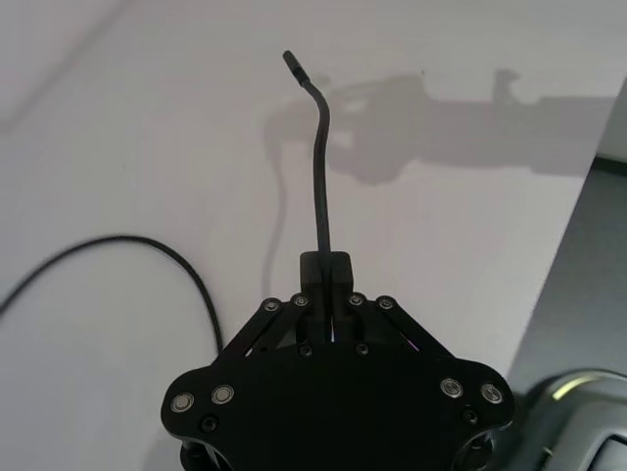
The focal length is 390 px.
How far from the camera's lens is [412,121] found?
0.308 metres

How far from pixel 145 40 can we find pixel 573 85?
15.55 inches

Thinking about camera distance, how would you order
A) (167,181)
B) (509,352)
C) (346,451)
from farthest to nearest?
(167,181), (509,352), (346,451)

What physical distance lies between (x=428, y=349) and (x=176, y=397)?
7.9cm

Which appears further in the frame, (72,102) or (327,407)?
(72,102)

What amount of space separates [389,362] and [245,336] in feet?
0.168

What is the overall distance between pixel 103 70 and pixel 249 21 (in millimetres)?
149

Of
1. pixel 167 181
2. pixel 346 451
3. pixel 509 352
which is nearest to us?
pixel 346 451

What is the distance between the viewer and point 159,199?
28.9 centimetres

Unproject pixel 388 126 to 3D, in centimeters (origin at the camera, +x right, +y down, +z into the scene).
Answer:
(6.0, -8.8, 30.7)

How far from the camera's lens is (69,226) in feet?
0.923

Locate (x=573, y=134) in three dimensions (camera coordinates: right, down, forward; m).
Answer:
(0.203, -0.079, 0.296)

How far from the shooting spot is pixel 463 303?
235mm

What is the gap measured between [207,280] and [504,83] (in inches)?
11.45

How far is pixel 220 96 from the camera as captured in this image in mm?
333

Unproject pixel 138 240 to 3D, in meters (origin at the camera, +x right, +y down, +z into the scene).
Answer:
(-0.123, 0.003, 0.271)

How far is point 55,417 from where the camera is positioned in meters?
0.222

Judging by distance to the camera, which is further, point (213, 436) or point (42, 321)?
point (42, 321)

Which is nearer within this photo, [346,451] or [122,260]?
[346,451]

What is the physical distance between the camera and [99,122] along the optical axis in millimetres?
329

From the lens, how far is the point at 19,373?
0.237 m

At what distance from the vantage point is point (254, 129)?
1.025ft

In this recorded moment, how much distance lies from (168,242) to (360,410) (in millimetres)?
214
